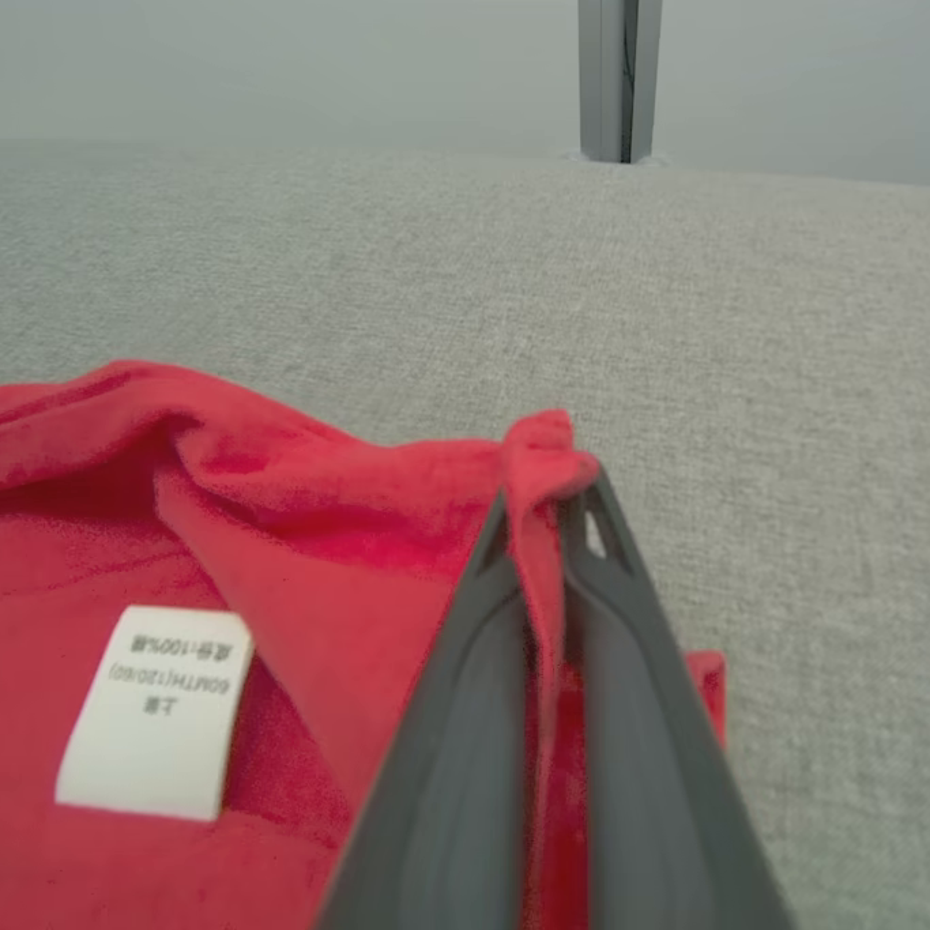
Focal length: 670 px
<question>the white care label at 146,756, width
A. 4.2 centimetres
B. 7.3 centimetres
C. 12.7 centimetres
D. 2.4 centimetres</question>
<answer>D. 2.4 centimetres</answer>
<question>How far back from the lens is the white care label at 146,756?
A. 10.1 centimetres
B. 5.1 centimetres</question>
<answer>A. 10.1 centimetres</answer>
